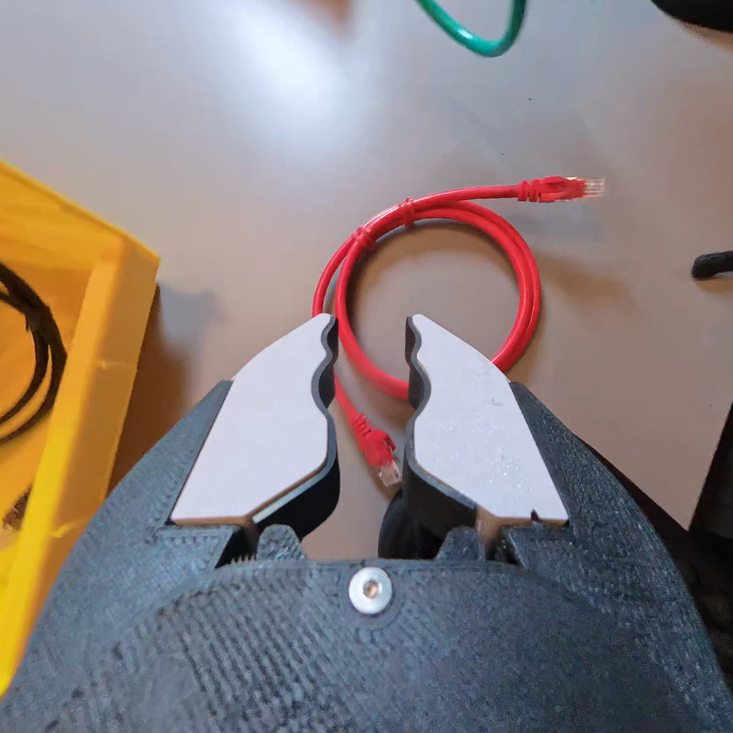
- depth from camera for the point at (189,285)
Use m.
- 0.224 m.
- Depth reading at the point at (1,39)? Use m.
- 0.254 m.
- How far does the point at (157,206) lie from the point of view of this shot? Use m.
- 0.230 m.
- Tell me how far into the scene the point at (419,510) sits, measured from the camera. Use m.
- 0.076 m.
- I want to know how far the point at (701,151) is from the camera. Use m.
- 0.195 m.
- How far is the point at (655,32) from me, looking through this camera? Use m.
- 0.203 m.
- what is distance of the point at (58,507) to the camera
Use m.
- 0.167 m.
